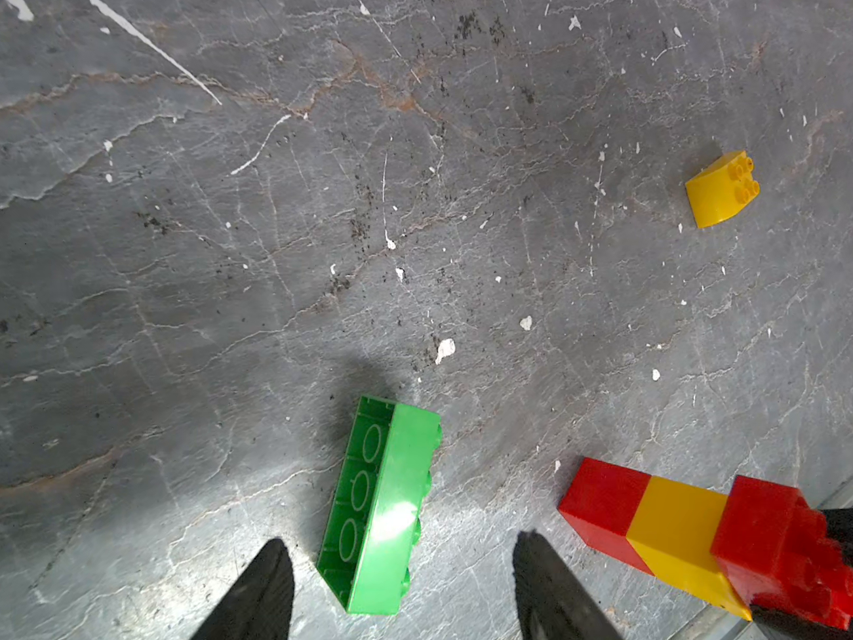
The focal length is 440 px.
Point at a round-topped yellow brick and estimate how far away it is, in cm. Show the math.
Location: (719, 191)
Edges: (689, 205), (753, 173)
Size in the image = √((753 - 689)² + (205 - 173)²) = 72 px
Physical size ≈ 5.0 cm
Depth = focal length · physical size / size in the image = 440 · 5.0 / 72 = 30.6 cm
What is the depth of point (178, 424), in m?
0.144
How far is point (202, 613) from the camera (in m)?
0.145
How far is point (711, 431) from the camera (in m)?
0.299
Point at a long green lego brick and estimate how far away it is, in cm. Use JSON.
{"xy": [381, 509], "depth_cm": 14.4}
